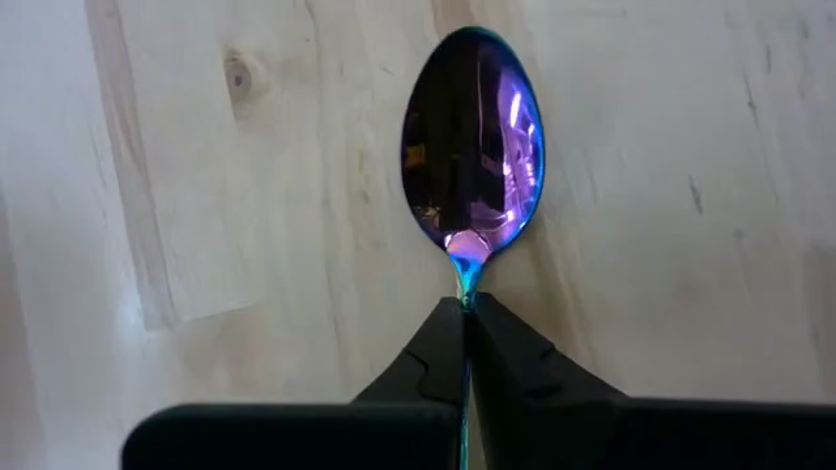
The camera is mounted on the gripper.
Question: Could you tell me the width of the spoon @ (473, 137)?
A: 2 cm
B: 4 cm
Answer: B

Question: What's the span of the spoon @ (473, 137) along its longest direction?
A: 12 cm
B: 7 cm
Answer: B

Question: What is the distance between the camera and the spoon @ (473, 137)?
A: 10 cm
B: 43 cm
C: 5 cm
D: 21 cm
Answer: A

